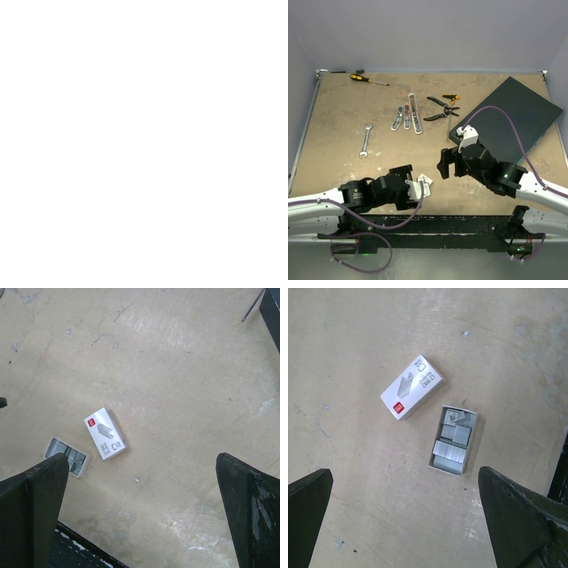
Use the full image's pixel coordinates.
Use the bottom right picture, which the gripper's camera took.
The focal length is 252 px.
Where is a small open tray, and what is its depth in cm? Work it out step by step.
Pixel: (469, 443)
Edge pixels: (446, 472), (462, 408)
Size in the image = sqrt((462 - 446)^2 + (472 - 408)^2) = 66 px
Physical size: about 5.6 cm
Depth = focal length * physical size / size in the image = 252 * 5.6 / 66 = 21.4 cm
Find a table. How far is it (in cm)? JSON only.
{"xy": [517, 340], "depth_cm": 20.0}
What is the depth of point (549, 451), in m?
0.193
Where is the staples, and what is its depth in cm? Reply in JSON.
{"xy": [451, 453], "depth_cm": 21.0}
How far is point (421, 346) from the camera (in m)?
0.232
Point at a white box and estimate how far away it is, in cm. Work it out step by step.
Pixel: (411, 387)
Edge pixels: (389, 409), (434, 366)
Size in the image = sqrt((434 - 389)^2 + (409 - 366)^2) = 62 px
Physical size: about 5.5 cm
Depth = focal length * physical size / size in the image = 252 * 5.5 / 62 = 22.4 cm
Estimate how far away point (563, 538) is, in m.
0.064
